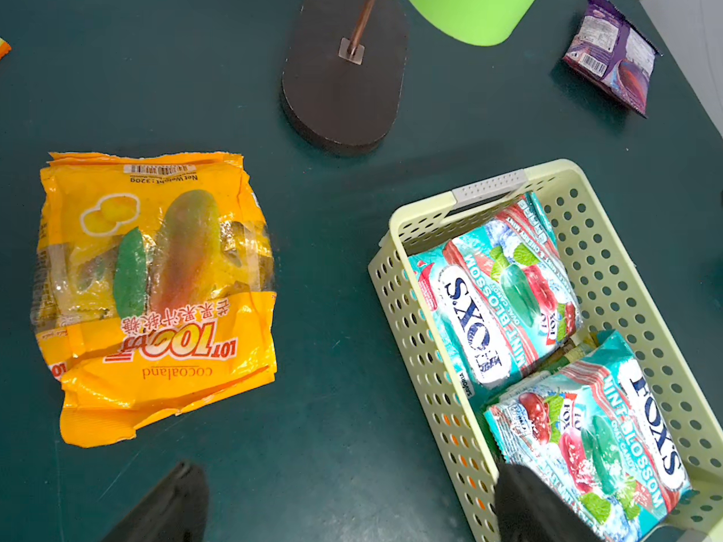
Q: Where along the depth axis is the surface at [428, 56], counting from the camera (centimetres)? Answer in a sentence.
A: In this image, the depth of the surface at [428, 56] is roughly 45.1 centimetres.
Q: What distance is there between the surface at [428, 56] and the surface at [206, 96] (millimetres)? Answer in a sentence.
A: A string stretched from the surface at [428, 56] to the surface at [206, 96] would measure 259 millimetres.
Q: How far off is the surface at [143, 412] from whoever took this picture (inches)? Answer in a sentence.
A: In camera coordinates, the surface at [143, 412] has a depth of 9.0 inches.
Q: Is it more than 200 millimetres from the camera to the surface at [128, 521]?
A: No.
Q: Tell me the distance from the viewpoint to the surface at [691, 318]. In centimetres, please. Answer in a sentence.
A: Relative to the camera, the surface at [691, 318] sits at a depth of 46.1 centimetres.
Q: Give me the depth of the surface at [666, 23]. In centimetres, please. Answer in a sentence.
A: In camera coordinates, the surface at [666, 23] has a depth of 64.9 centimetres.
